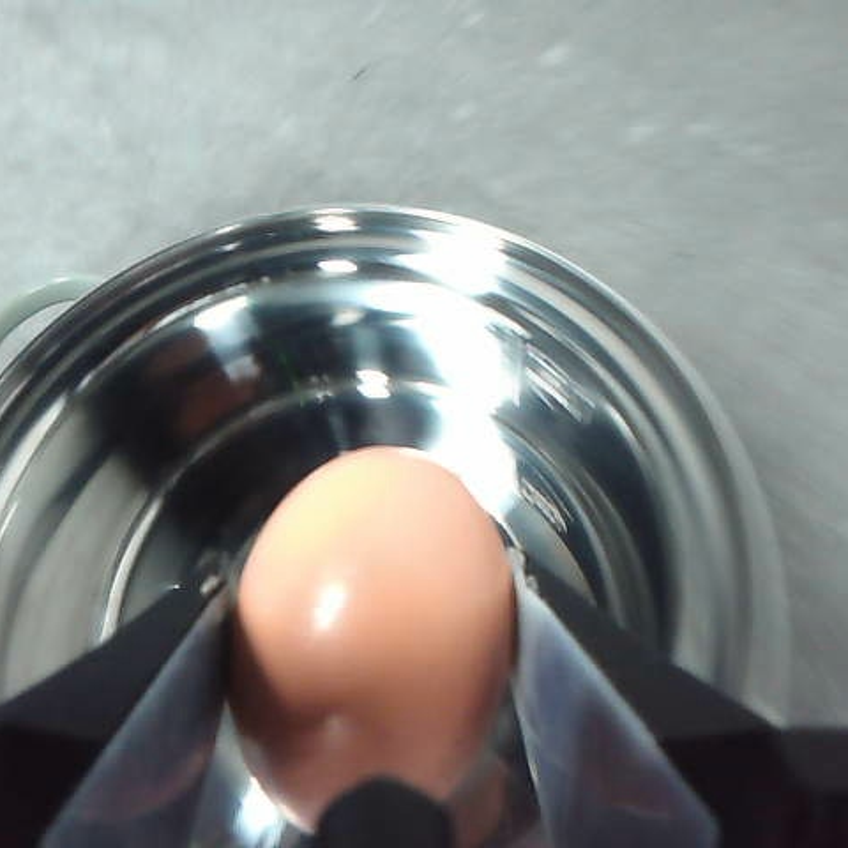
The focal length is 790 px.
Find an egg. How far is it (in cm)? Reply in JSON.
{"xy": [375, 617], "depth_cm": 10.3}
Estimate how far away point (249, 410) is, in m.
0.295
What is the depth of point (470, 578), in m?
0.110
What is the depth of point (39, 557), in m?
0.263
